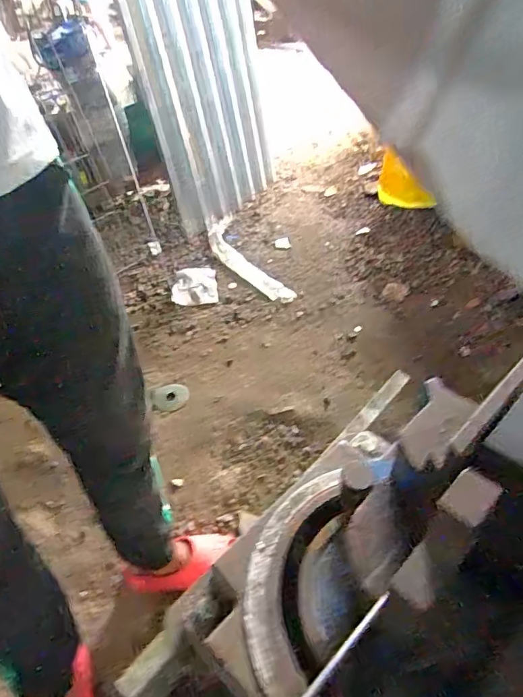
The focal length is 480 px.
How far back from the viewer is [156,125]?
162.5 cm

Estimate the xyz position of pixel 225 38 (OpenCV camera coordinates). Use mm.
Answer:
(-135, -1164, 1792)

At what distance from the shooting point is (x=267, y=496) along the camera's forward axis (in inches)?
44.12

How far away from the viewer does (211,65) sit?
177.6cm

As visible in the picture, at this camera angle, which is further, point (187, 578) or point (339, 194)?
point (339, 194)

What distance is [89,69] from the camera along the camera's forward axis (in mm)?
1632

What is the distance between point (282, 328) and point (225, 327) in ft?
0.601

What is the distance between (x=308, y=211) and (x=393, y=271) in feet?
1.741

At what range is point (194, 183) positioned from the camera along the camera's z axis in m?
1.831

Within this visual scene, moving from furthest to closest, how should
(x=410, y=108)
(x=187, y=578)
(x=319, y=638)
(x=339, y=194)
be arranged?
(x=339, y=194) > (x=187, y=578) > (x=319, y=638) > (x=410, y=108)

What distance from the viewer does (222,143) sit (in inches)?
74.93

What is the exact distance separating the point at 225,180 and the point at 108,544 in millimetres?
1440

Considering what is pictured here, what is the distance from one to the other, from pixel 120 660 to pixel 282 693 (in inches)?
28.16

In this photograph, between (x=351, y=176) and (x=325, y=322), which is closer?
(x=325, y=322)

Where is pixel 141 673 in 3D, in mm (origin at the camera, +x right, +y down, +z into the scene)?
(-103, 280, 411)

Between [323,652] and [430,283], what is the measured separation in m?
1.373

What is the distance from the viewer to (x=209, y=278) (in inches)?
67.65

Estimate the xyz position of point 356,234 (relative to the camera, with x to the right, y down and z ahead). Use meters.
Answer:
(0.372, -0.445, 1.861)

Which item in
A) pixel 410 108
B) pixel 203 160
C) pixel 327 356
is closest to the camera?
pixel 410 108

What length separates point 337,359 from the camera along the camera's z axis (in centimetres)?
142.3

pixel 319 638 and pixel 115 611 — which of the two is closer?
pixel 319 638

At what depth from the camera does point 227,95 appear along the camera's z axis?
1872mm

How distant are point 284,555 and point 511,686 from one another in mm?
181
